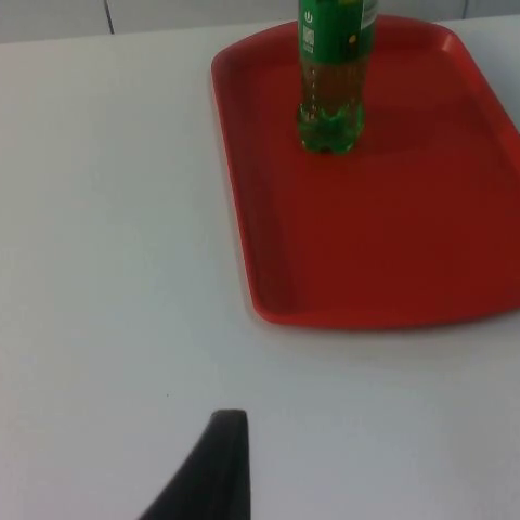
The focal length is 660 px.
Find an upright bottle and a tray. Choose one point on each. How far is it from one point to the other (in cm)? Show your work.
Upright bottle: pixel (334, 72), depth ≈ 52.0 cm
Tray: pixel (402, 238), depth ≈ 52.2 cm
Difference across the image ≈ 14.1 cm
Depth difference = 52.2 - 52.0 = 0.2 cm
Total distance = √(difference across the image² + depth difference²) = √(14.1² + 0.2²) = 14.1 cm
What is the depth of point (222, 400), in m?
0.44
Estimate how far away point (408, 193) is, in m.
0.56
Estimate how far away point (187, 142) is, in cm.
60.7
